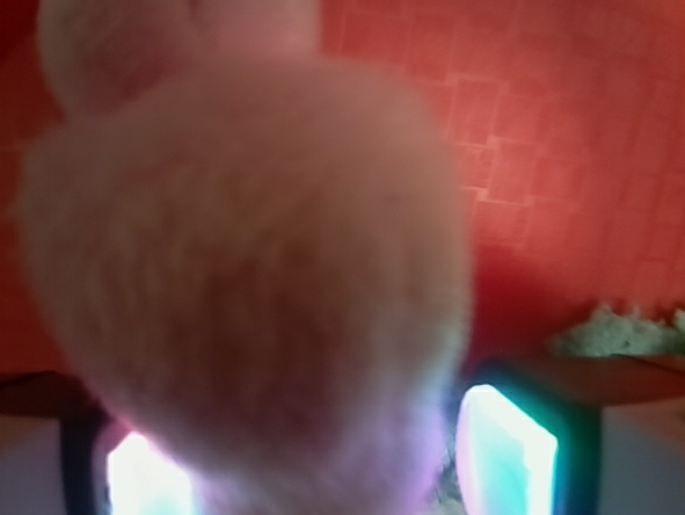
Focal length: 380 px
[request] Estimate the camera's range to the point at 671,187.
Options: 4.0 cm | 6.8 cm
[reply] 6.8 cm
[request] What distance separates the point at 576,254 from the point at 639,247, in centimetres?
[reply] 1.3 cm
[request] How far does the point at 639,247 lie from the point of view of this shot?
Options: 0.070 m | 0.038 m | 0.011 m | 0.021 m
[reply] 0.070 m
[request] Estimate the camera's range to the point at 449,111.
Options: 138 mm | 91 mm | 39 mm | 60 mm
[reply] 60 mm
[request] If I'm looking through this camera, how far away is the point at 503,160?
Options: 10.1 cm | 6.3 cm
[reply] 6.3 cm
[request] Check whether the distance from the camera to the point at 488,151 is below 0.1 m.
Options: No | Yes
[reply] Yes
